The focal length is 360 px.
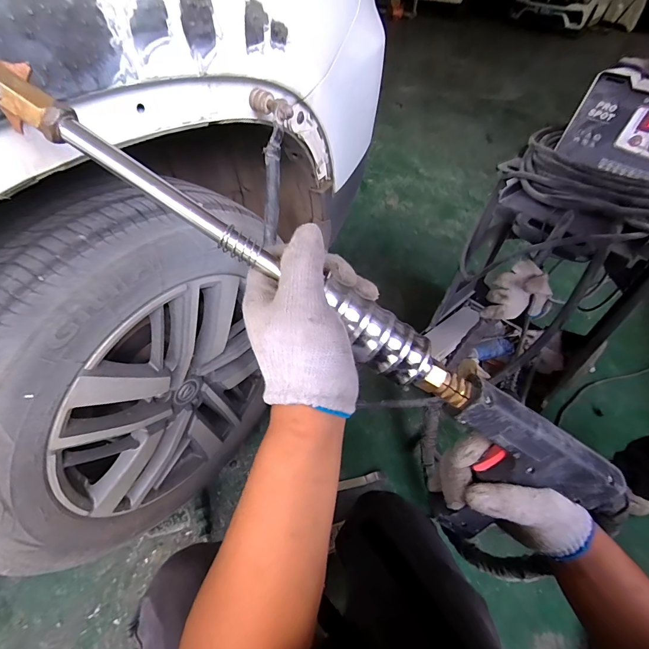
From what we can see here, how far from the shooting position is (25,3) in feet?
0.80

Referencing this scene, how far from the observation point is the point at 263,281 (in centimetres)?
25.9

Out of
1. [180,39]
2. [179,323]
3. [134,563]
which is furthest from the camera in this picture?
[134,563]

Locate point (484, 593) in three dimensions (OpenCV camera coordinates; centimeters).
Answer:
(35.7, 60.4, 77.0)

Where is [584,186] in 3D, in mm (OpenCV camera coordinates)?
(450, -236, 629)

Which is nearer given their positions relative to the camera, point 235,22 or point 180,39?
point 180,39

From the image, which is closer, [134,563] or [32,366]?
[32,366]

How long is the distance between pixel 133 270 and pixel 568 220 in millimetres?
715

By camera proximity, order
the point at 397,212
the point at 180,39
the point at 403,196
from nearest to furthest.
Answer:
1. the point at 180,39
2. the point at 397,212
3. the point at 403,196

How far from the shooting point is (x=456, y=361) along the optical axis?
808mm

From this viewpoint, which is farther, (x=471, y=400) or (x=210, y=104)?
(x=210, y=104)

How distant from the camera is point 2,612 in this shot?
696 millimetres

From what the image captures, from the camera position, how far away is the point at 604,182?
630 millimetres

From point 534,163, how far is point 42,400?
0.93m

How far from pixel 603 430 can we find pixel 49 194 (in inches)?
55.93

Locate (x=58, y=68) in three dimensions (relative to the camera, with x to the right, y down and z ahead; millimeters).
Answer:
(-197, -188, 273)

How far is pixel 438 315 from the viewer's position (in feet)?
3.72

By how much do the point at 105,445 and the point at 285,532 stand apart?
45.7cm

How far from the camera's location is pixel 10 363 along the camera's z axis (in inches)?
14.88

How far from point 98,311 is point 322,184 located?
467mm

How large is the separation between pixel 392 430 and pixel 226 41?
0.92 metres

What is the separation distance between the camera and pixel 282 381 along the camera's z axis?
0.23 m

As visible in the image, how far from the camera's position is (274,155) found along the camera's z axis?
0.47 meters
